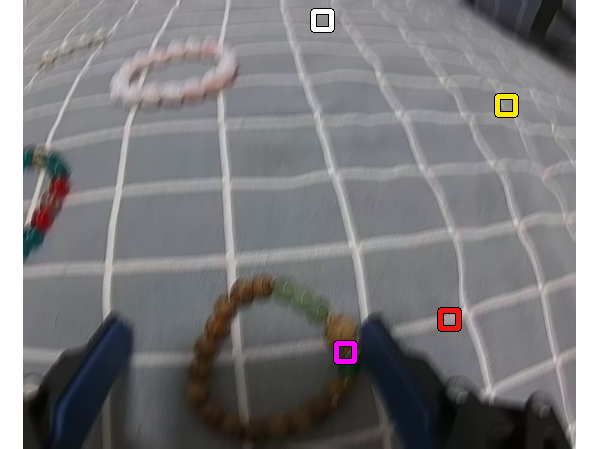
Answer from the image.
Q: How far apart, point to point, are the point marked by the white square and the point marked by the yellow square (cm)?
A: around 16.0cm
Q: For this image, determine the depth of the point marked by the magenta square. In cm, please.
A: around 11.2cm
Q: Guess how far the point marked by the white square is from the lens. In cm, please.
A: around 23.8cm
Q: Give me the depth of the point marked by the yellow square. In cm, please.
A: around 19.5cm
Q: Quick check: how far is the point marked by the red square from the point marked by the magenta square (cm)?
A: around 4.8cm
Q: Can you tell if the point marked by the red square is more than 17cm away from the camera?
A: no
